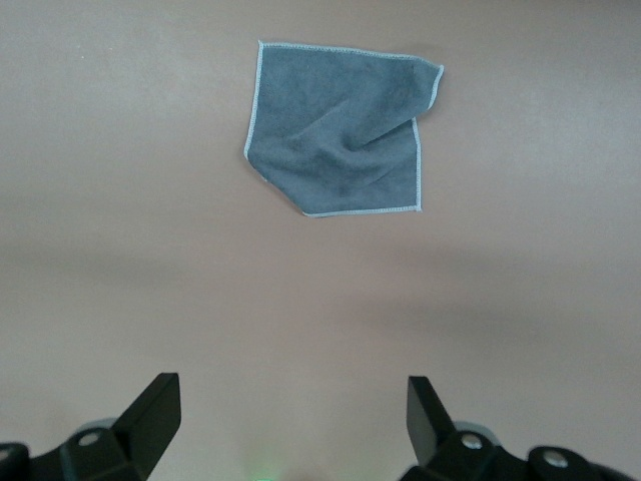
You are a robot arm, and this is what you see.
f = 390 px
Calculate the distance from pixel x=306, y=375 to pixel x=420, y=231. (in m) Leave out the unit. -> 0.280
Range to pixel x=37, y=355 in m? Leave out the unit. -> 0.595
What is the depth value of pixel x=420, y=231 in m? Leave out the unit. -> 0.550
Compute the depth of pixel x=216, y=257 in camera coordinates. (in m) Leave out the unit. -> 0.558
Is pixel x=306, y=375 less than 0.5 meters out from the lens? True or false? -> false
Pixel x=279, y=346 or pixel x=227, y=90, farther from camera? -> pixel x=279, y=346
